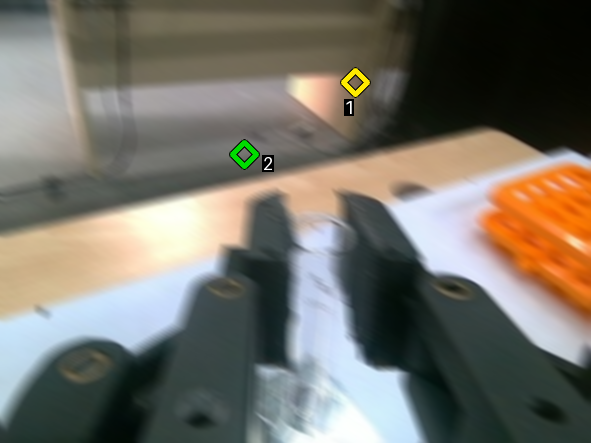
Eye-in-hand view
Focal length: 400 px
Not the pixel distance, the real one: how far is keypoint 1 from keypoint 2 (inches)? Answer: 23
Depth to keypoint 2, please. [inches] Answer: 68
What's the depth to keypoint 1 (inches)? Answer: 69
